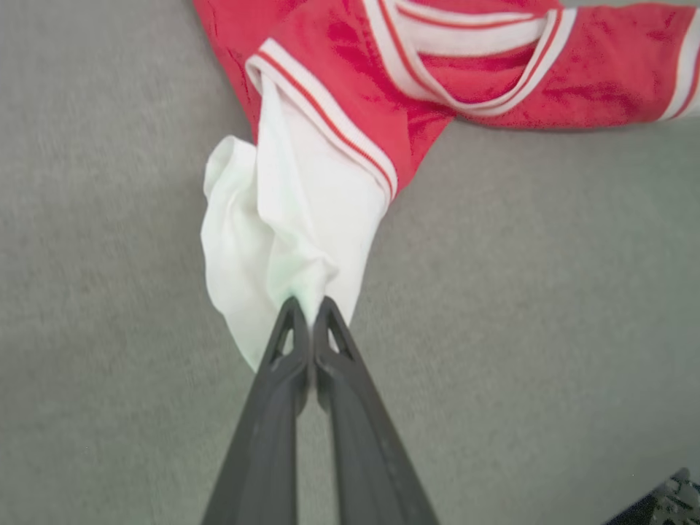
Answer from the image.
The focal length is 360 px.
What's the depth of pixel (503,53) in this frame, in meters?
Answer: About 0.239 meters
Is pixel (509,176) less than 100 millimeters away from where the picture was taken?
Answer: No
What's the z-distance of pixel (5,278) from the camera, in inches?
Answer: About 6.7 inches
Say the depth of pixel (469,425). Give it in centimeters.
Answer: About 21.9 centimeters
